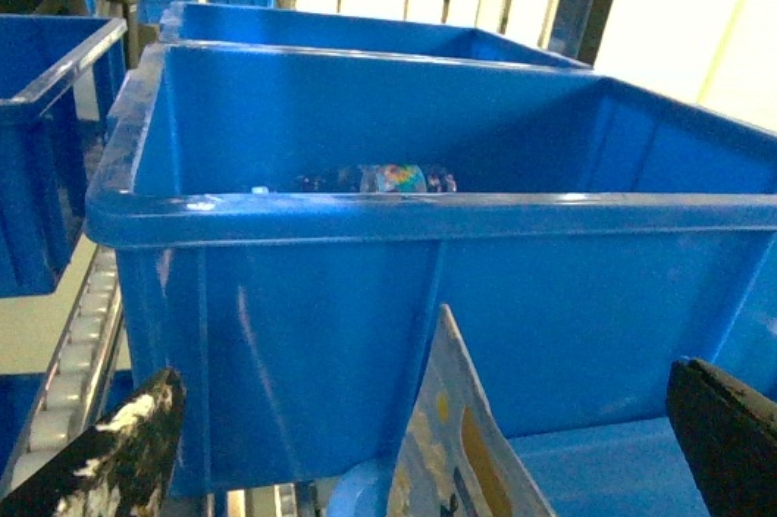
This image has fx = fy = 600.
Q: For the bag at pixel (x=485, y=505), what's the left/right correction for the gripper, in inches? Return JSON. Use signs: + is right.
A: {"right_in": 1.0}
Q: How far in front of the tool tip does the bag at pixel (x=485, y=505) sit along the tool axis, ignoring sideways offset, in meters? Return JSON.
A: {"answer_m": 0.046}
